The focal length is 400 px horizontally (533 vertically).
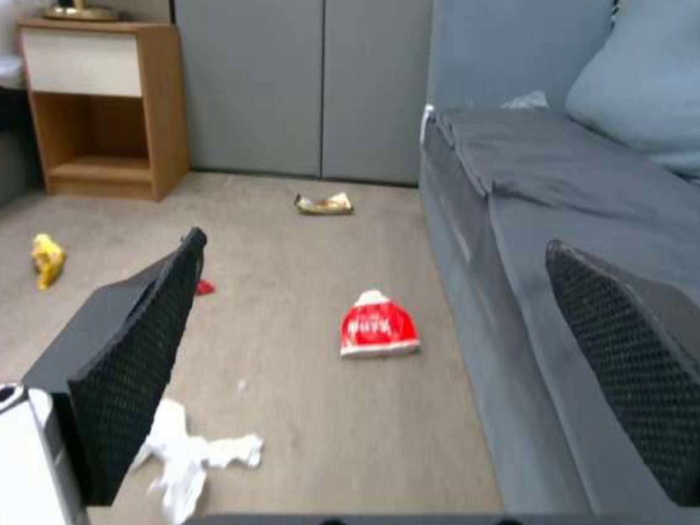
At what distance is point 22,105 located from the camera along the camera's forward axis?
125.5 centimetres

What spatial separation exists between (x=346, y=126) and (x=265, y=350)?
0.892m

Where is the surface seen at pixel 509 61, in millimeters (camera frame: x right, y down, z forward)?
(489, -464, 1224)

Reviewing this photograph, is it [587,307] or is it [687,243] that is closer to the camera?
[587,307]

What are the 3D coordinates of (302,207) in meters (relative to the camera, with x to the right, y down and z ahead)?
(-0.154, -0.134, 1.292)

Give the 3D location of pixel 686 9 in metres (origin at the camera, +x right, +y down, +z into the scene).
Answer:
(0.682, -0.386, 0.806)

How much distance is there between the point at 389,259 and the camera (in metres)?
1.081

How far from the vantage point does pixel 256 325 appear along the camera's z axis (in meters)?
0.832

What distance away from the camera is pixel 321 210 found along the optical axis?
1296 mm

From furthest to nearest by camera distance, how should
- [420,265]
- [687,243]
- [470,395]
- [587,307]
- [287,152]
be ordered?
[287,152]
[420,265]
[470,395]
[687,243]
[587,307]

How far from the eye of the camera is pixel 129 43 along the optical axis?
1146 millimetres

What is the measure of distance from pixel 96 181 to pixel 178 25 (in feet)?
1.641

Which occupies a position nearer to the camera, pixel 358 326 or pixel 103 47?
pixel 358 326

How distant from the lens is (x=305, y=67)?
1.429 metres

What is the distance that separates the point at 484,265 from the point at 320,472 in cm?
31.5

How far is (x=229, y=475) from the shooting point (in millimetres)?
553

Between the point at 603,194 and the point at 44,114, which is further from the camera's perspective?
the point at 44,114

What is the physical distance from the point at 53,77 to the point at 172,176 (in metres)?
0.395

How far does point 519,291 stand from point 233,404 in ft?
1.561

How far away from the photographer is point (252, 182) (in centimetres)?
146.2

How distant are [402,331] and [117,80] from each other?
1029 millimetres

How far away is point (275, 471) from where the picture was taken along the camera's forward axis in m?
0.565

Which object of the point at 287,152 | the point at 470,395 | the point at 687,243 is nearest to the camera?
the point at 687,243
